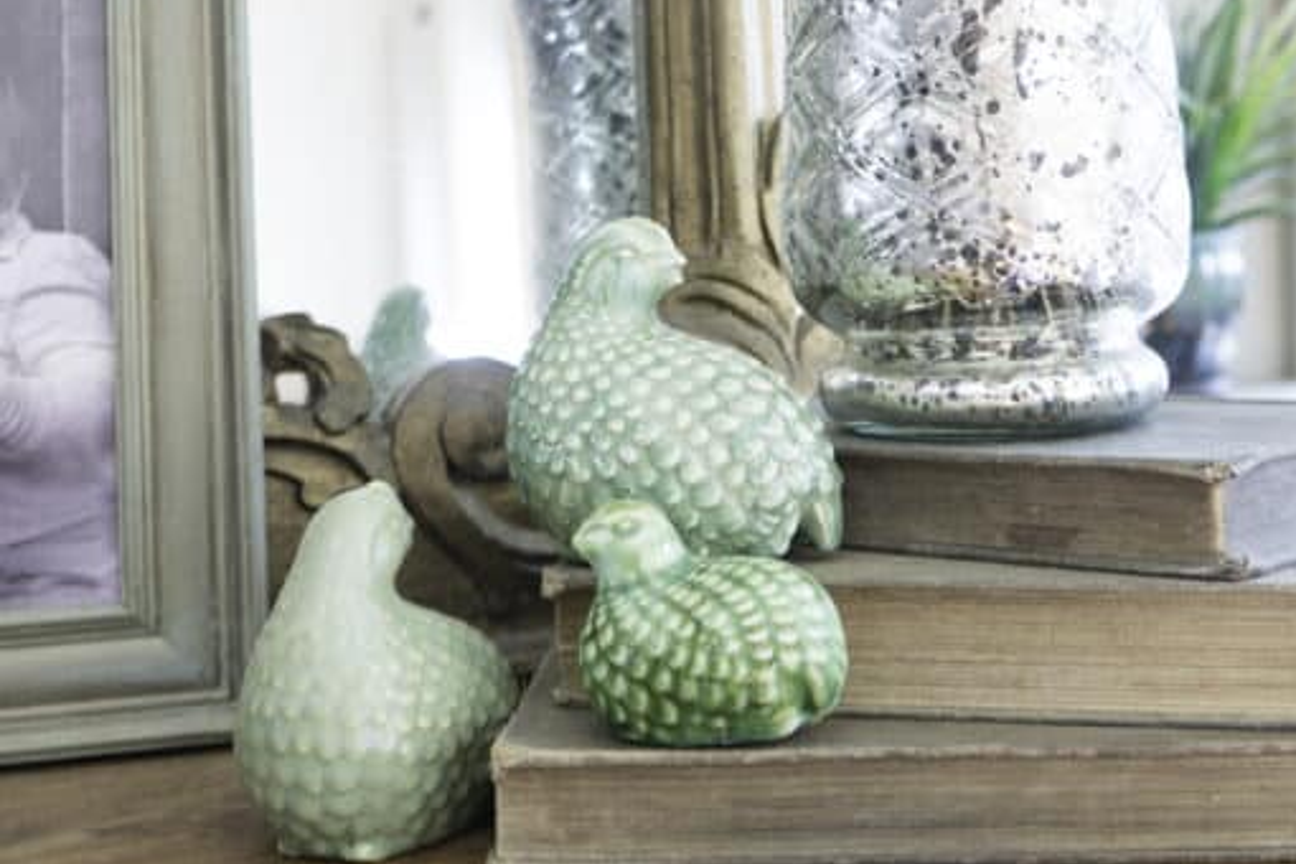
In the real world, how long is the vase base? No need to be exact. Spell it out.
Ten centimetres.
Tell me how wide the small green bird figurine @ (367, 697) is. No need to be exact. Spell it out.
Eight centimetres.
